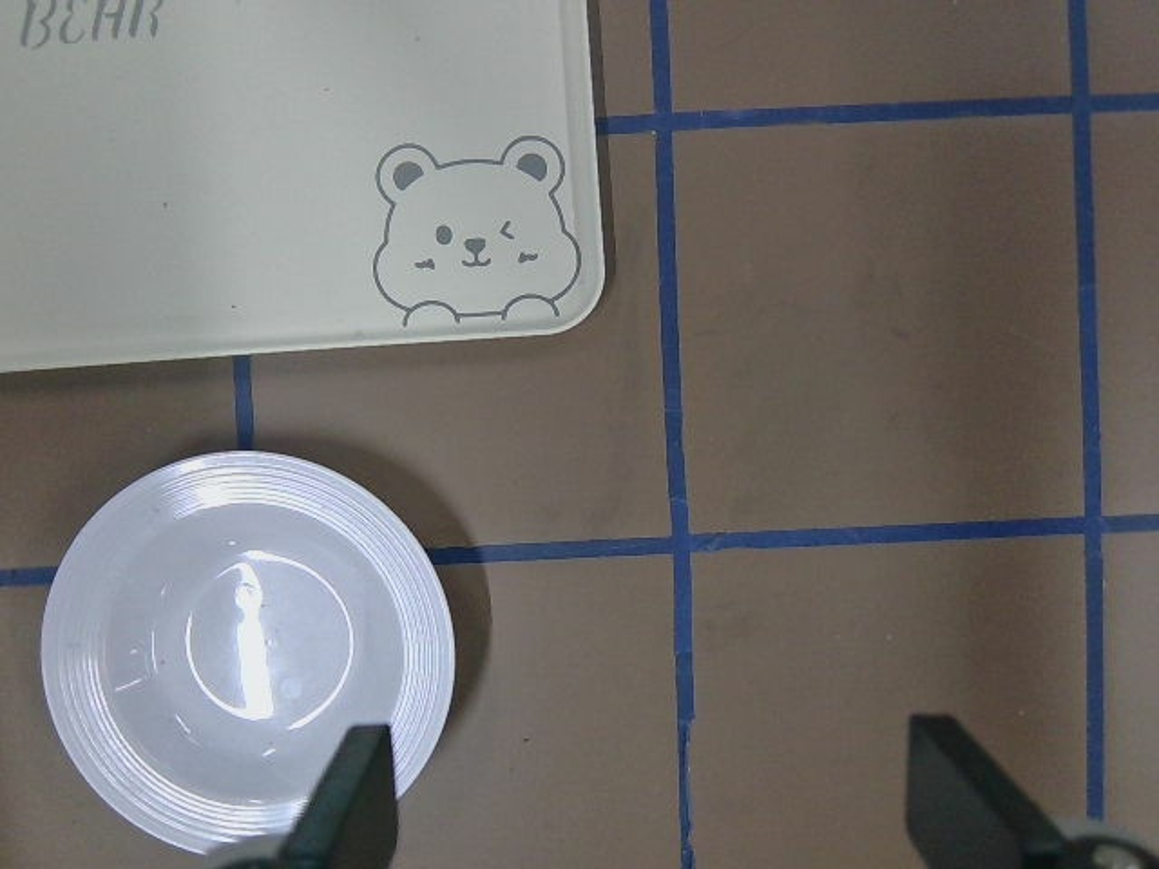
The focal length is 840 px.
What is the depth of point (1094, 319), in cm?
47.7
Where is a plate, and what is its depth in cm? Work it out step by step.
Location: (243, 611)
Edge pixels: (50, 705), (437, 580)
Span in pixels = √((437 − 50)² + (705 − 580)²) = 407 px
True span ≈ 22.2 cm
Depth = focal length × true span ÷ span in pixels = 840 × 22.2 ÷ 407 = 45.8 cm
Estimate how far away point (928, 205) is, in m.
0.474
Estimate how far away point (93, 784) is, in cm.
45.5
